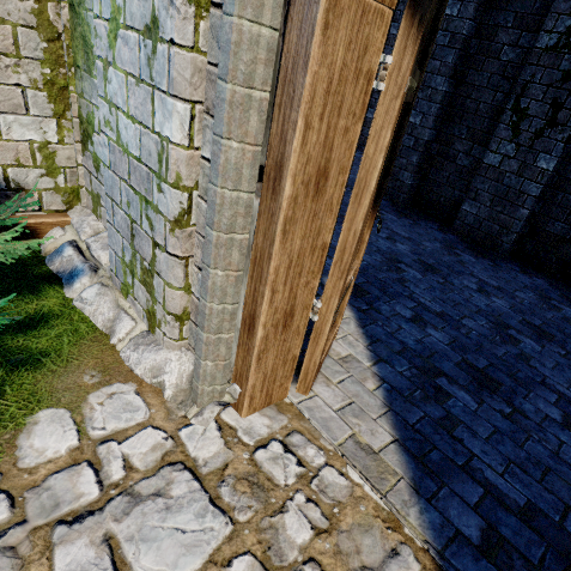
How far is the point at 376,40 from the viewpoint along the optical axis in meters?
1.50

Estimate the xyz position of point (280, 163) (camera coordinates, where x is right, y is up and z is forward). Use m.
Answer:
(-0.01, 0.48, 1.59)

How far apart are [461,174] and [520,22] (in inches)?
81.9

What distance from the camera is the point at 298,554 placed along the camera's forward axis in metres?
1.63

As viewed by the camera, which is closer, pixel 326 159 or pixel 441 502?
pixel 326 159

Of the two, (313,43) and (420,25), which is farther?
(420,25)

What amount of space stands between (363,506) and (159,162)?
2.02 metres

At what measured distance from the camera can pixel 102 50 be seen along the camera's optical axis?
7.33 ft

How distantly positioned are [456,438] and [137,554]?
6.35 feet

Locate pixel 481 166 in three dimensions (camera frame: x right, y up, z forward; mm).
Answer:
(3060, 1822, 5872)

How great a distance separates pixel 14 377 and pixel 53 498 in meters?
0.84

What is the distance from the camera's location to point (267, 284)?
1811 millimetres

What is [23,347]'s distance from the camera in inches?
97.8

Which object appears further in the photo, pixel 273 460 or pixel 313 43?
pixel 273 460

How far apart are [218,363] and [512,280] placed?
183 inches

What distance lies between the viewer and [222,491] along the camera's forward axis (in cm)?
185

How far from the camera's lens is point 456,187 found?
21.4 feet

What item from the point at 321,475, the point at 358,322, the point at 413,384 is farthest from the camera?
the point at 358,322

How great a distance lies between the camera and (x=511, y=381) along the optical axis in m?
3.04

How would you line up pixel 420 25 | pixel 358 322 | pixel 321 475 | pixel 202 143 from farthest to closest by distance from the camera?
pixel 358 322
pixel 321 475
pixel 202 143
pixel 420 25

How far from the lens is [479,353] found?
3318 mm

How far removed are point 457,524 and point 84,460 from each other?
1.93m

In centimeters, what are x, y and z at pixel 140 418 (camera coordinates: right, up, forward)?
(-80, -75, 216)
